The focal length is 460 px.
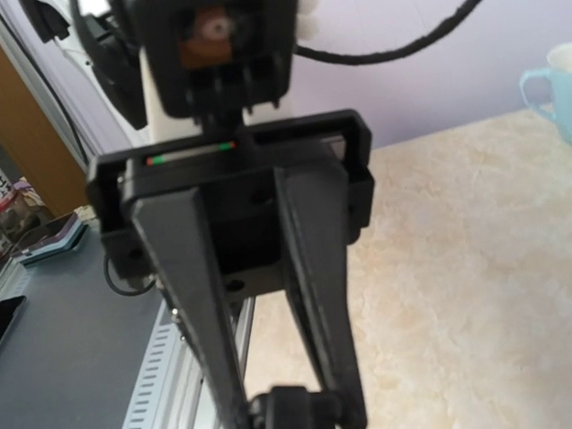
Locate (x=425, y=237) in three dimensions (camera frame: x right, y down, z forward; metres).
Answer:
(0.155, 0.026, 0.498)

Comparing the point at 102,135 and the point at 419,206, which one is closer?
the point at 419,206

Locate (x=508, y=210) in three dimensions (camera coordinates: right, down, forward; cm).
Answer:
(24.7, -0.4, 48.0)

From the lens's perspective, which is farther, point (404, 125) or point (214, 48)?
point (404, 125)

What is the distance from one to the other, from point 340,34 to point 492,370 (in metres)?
0.480

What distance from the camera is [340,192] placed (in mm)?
138

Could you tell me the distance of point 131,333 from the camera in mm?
551

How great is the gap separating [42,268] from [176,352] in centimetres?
42.4

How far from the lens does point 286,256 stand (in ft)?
0.513

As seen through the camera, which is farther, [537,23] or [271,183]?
[537,23]

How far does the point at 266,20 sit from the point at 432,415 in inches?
13.45

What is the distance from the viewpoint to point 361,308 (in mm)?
457

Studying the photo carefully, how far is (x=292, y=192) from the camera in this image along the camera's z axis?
0.137m

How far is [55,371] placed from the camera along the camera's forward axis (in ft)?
1.787

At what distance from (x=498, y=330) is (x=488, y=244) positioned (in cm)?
10.9

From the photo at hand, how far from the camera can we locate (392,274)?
476mm

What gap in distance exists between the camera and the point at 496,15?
583 mm

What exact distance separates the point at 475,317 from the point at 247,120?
0.320m

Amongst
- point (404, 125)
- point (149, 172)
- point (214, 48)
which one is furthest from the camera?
point (404, 125)

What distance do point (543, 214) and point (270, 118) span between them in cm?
40.3

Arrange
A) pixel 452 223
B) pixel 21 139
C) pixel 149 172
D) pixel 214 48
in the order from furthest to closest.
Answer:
1. pixel 21 139
2. pixel 452 223
3. pixel 149 172
4. pixel 214 48

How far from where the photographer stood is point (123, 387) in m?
0.485

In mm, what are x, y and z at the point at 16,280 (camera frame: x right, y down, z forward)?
(-503, 123, 778)
